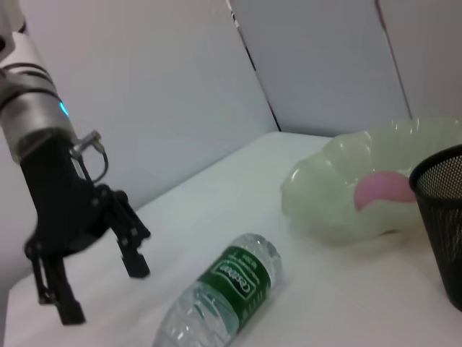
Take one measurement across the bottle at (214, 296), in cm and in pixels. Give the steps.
Real span ≈ 6.2 cm
Edges: (195, 280), (246, 323)
Apparent span = sqrt((246 - 195)^2 + (323 - 280)^2) = 67 px
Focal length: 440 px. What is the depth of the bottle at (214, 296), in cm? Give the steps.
Distance = focal length * real span / apparent span = 440 * 6.2 / 67 = 40.7 cm
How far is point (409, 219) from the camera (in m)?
0.425
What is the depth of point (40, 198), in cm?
39.9
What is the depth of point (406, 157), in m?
0.552
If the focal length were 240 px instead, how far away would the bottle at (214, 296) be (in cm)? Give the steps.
Distance = focal length * real span / apparent span = 240 * 6.2 / 67 = 22.2 cm
